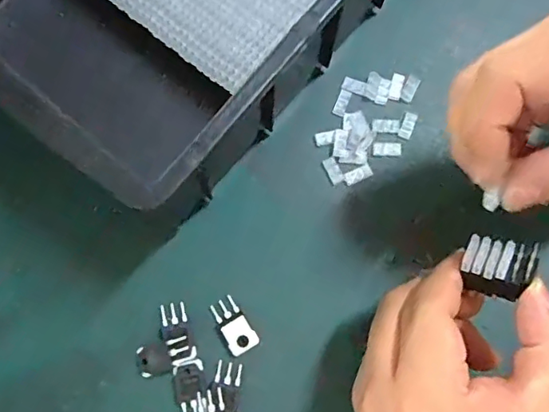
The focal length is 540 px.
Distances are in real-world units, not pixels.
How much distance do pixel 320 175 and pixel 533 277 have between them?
0.417 ft

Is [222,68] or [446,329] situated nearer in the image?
[446,329]

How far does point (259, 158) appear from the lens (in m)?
0.317

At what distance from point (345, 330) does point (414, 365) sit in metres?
0.077

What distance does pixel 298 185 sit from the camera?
1.034ft

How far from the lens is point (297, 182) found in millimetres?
315

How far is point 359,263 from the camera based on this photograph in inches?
11.98

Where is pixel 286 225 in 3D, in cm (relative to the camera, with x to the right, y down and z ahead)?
(0.7, 1.1, 31.1)

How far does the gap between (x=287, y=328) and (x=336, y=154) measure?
0.104 metres

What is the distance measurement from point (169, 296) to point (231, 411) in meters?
0.068

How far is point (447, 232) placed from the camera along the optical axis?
30.6cm

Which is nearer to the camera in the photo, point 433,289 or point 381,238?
point 433,289

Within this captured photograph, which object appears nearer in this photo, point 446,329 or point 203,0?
point 446,329

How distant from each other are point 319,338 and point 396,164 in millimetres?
110

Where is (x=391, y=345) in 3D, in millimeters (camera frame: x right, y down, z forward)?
(50, 59, 231)

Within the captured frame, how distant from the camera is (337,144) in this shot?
1.045ft

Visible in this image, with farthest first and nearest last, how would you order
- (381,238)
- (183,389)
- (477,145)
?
(381,238)
(183,389)
(477,145)

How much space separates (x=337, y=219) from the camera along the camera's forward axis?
12.25 inches

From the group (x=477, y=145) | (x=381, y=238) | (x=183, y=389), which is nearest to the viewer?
(x=477, y=145)

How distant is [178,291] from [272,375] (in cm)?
6.8

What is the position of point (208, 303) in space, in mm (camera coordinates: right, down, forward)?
(-36, 53, 293)

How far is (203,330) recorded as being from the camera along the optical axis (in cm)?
28.9

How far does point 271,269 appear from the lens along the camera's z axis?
11.92 inches
